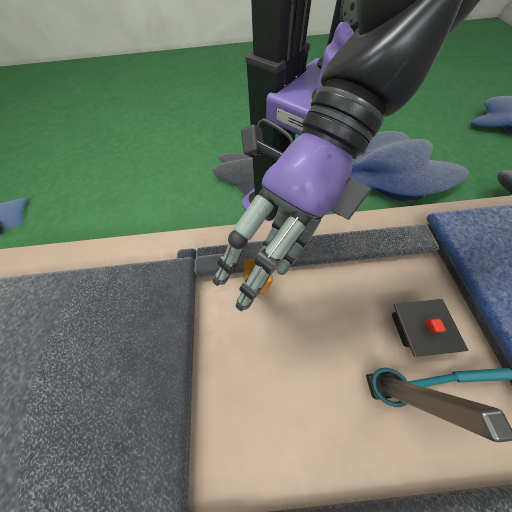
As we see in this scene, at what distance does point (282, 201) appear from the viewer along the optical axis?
160 mm

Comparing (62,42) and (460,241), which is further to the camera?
(62,42)

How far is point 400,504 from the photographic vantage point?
287 mm

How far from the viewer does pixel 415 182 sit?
1.397m

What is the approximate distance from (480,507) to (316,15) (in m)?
4.451

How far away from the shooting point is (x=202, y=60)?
2.612m

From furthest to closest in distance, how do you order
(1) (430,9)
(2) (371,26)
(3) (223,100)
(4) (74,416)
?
(3) (223,100) → (4) (74,416) → (2) (371,26) → (1) (430,9)

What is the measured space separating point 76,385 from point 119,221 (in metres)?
1.488

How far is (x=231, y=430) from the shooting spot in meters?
0.346

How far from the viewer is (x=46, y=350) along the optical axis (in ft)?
1.256

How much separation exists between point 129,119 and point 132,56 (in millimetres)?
1584

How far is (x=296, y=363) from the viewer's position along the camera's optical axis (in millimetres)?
386

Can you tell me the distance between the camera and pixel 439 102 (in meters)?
2.008

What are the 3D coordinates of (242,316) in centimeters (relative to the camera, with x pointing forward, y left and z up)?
(42.8, 3.1, -13.8)

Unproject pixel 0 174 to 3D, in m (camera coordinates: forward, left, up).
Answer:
(1.807, 2.453, 0.782)

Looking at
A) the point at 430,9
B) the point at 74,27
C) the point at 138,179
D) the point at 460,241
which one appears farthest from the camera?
the point at 74,27

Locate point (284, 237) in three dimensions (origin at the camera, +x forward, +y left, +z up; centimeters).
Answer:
(16.2, -2.4, 1.6)

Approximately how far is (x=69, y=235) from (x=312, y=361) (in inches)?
77.33

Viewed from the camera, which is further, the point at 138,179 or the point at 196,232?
the point at 138,179

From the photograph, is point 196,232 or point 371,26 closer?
point 371,26

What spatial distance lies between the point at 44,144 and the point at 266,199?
307.4 cm

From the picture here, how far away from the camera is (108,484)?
29.8 cm

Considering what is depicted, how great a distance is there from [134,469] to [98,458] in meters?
0.065
